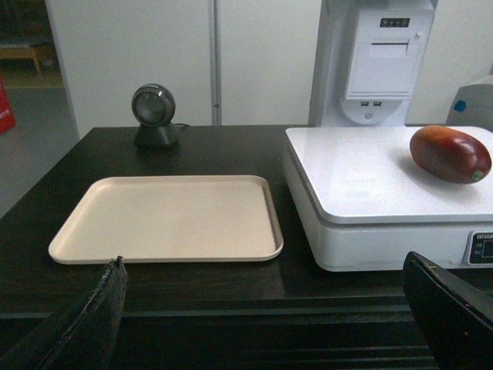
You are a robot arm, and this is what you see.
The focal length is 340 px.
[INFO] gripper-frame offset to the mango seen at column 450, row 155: right by 0.242 m, down by 0.083 m, forward by 0.279 m
